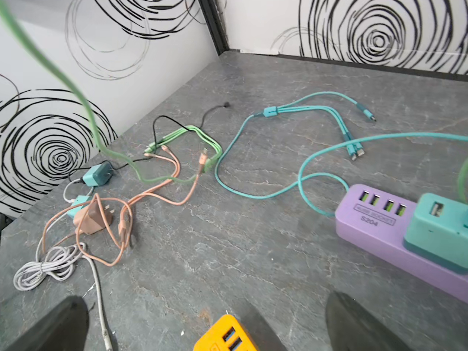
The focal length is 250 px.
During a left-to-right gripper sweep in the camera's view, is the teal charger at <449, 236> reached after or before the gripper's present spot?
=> after
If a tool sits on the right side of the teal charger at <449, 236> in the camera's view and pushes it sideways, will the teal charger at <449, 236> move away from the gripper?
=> no
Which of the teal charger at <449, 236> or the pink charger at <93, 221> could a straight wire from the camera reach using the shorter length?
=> the teal charger
